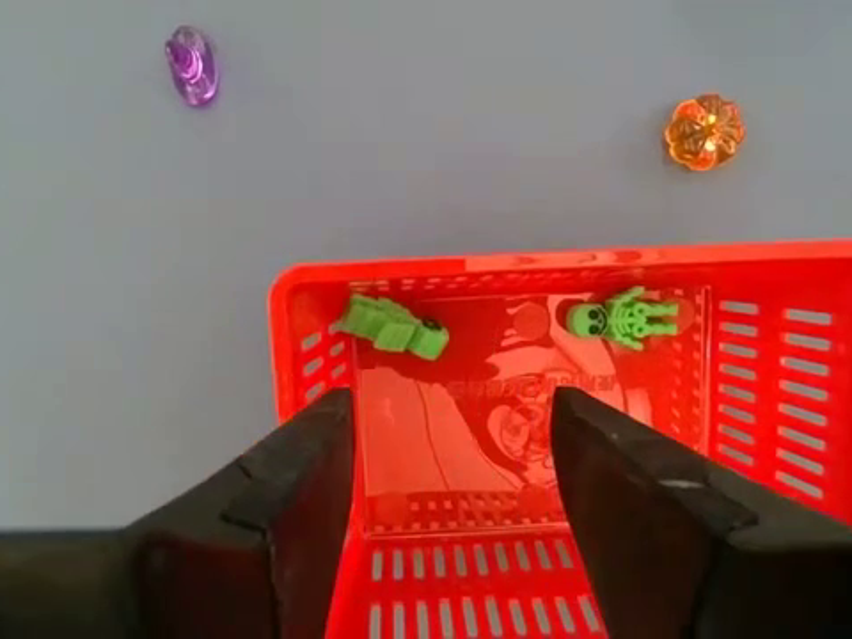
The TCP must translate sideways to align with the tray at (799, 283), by 10.0 cm right.
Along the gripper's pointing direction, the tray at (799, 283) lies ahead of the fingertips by 5.8 cm.
